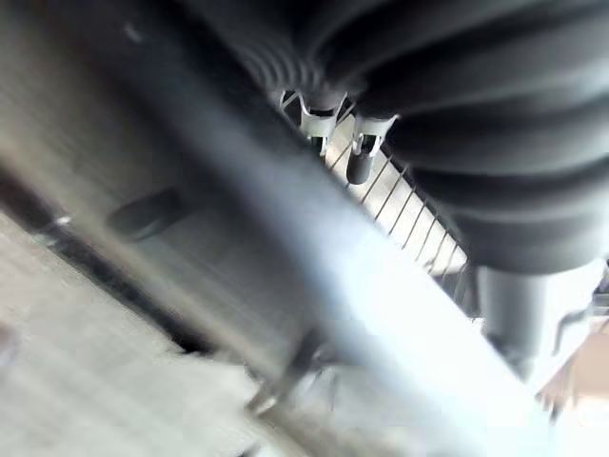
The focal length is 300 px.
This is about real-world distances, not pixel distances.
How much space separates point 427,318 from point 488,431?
4.4 centimetres

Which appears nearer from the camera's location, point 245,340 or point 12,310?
point 245,340

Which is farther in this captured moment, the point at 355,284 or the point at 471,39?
the point at 355,284

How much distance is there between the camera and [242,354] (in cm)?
6.5

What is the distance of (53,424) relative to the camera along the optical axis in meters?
0.445

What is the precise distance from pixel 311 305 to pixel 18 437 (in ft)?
2.027

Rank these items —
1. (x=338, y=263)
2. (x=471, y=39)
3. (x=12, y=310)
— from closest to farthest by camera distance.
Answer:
(x=471, y=39) < (x=338, y=263) < (x=12, y=310)

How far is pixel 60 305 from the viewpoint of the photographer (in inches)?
18.80

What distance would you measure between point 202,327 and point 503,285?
6.8 cm

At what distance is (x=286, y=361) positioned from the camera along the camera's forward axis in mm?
65

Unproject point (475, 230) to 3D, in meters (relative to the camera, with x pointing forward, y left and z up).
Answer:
(0.062, -0.035, 0.003)

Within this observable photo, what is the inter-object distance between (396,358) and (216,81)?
67 mm

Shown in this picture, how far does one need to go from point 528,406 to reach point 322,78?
0.100m

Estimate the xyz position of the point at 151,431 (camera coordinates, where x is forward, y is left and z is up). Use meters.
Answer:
(0.508, 0.271, -0.320)

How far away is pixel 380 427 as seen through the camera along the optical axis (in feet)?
0.278

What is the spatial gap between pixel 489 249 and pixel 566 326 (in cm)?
3.7

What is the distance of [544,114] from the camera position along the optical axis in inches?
1.66

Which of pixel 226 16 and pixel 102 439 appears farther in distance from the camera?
pixel 102 439

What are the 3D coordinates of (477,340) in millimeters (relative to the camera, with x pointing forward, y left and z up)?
(74, -42, -24)

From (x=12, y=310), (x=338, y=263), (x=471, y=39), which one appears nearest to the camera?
(x=471, y=39)

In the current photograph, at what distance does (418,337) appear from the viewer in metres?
0.072

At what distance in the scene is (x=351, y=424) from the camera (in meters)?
0.086

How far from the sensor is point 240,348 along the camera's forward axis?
0.064 m
